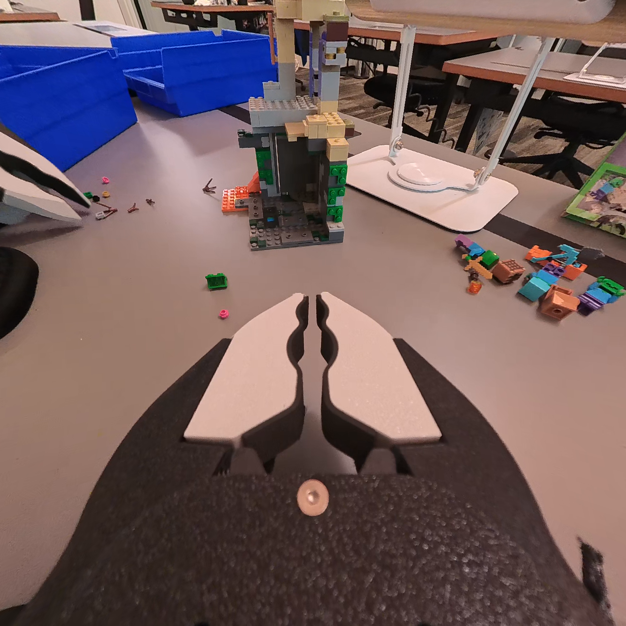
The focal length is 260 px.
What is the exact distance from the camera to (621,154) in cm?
26.3

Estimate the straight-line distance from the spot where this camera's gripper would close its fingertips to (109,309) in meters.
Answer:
0.184

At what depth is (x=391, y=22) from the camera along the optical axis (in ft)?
0.935

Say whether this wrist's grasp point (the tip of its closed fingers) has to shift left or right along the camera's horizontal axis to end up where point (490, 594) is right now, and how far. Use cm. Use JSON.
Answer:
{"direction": "right", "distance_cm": 2.6}

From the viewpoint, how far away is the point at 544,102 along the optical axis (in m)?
1.235

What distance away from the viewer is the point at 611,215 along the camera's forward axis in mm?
284

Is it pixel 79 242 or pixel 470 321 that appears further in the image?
pixel 79 242

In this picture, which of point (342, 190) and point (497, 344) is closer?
point (497, 344)

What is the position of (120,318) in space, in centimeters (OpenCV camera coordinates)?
(-15.5, 0.4, 21.2)

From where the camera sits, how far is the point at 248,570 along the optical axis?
0.135 ft

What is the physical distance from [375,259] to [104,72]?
53.1cm

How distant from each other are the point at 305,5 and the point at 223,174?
22.6 cm

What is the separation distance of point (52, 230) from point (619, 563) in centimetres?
50.2

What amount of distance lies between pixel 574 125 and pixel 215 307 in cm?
185.9

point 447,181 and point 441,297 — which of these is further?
point 447,181

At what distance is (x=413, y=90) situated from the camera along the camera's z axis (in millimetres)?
1582

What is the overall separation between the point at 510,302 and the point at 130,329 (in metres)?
0.314

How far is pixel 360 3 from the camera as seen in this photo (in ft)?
0.964

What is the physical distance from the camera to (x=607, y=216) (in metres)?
0.286

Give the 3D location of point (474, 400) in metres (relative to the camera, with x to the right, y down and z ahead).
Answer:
(0.106, 0.057, 0.172)

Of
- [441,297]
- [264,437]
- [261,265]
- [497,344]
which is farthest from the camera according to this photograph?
[261,265]

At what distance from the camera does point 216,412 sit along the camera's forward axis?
0.070 metres

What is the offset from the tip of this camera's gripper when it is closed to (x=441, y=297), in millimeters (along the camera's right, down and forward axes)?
(113, -5, 86)

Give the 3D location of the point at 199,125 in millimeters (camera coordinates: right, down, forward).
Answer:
(-224, -370, 517)

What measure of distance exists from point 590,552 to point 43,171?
501 millimetres

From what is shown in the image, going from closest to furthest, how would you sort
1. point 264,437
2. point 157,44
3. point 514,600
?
point 514,600, point 264,437, point 157,44

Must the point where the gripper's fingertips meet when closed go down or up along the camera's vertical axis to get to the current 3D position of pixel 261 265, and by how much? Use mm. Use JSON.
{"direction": "up", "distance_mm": 37}
